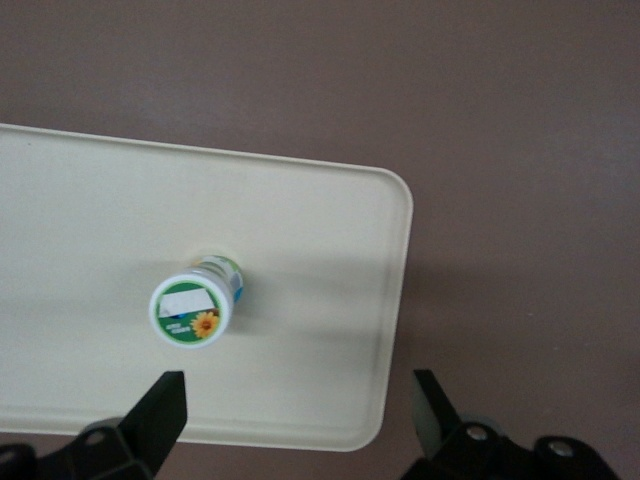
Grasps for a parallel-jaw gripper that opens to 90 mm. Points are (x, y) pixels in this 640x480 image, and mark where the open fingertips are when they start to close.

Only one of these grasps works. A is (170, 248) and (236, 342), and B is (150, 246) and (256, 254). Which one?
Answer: A

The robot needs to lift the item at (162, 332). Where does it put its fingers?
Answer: [[159, 266], [239, 330]]

